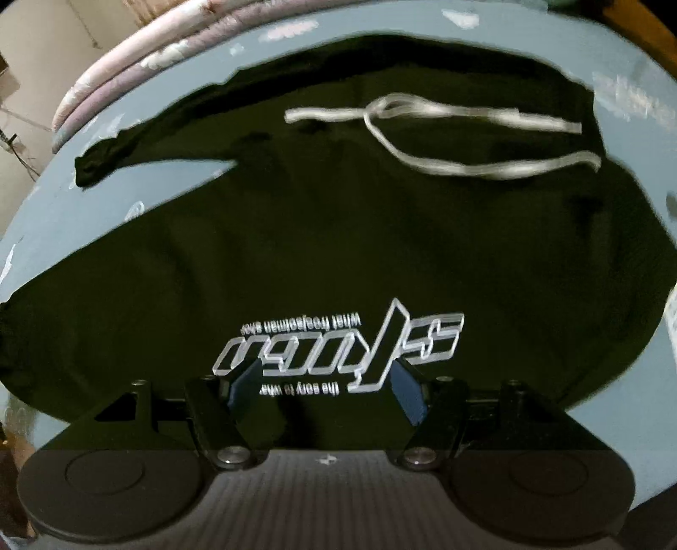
Q1. What distance is the spot at (98,438) from the camera at?
[1] 88 mm [2] 54 mm [3] 33 mm
A1. 2

Q2. What distance is the bedsheet at (85,212) from the camera at?
[1] 135 mm [2] 384 mm [3] 228 mm
A2. 2

Q3. Could you figure out which of the loose drawstring at (451,170) and the spot at (213,70) is farther away?
[1] the spot at (213,70) [2] the loose drawstring at (451,170)
A3. 1

